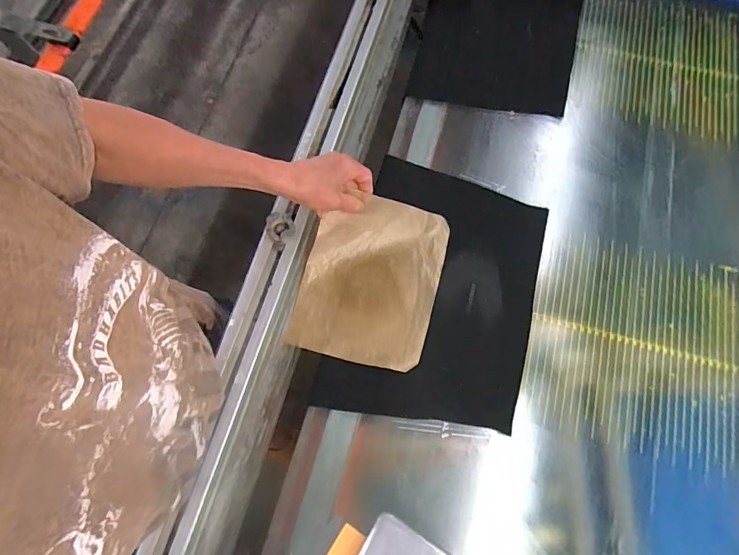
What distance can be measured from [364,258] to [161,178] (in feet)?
0.88

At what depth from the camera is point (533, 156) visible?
25.93 inches

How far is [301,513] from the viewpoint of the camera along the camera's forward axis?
1.632 feet

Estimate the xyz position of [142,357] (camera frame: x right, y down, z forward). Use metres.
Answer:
(-0.169, 0.060, 0.306)

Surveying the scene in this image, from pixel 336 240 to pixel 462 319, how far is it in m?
0.21

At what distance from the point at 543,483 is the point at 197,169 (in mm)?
544

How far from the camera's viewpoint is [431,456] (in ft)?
1.69

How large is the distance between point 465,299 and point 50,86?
51.0 cm

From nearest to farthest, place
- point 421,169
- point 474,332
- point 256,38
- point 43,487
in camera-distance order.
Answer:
point 43,487
point 474,332
point 421,169
point 256,38

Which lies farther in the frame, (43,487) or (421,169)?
(421,169)

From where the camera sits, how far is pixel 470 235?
61.6cm

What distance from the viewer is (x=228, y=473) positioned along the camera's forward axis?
0.50m

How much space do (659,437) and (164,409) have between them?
0.57 m

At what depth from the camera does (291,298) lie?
0.57 metres

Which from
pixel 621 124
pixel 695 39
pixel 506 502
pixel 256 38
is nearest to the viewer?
pixel 506 502

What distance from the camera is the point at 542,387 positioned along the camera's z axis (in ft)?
1.78

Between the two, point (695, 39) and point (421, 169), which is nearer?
point (421, 169)

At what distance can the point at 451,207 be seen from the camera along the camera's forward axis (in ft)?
2.03

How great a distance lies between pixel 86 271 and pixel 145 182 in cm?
19.7

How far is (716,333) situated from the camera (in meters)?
0.57

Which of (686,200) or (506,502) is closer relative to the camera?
(506,502)

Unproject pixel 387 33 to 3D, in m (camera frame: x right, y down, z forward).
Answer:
(0.040, -0.539, 0.910)

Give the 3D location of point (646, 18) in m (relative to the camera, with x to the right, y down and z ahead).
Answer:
(0.542, -0.506, 0.807)
